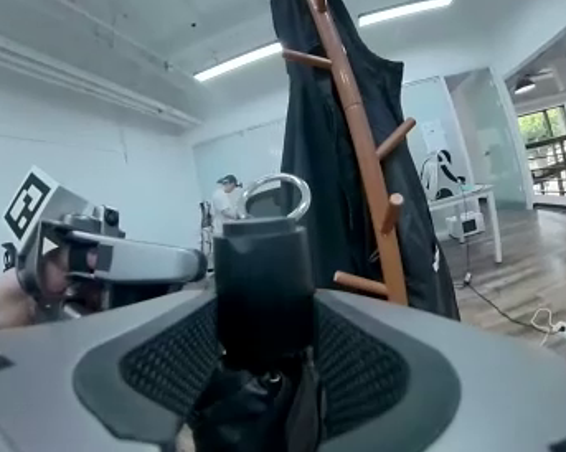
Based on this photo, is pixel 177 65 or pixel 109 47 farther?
pixel 177 65

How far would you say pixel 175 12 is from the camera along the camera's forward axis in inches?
92.09

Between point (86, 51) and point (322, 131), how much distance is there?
3.469 meters

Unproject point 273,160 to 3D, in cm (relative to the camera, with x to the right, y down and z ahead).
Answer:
(-15.8, -104.4, 391.0)

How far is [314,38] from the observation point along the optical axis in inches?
14.67

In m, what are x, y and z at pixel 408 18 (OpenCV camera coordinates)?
(1.926, -2.944, 2.665)

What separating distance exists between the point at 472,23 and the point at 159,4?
4703mm

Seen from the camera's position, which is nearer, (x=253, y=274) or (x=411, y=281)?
(x=253, y=274)

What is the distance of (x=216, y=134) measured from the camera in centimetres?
410.1

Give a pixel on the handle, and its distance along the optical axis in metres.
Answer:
[261,269], 0.098 metres

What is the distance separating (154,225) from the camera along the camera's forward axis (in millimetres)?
3490

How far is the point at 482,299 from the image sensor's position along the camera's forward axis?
168.2 cm

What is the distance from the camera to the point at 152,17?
7.516ft

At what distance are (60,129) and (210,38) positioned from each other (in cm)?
249.8

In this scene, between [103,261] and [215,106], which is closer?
[103,261]

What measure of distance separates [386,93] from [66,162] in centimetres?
331.2

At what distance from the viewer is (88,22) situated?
173.9cm

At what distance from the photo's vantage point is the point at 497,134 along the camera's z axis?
124.51 inches
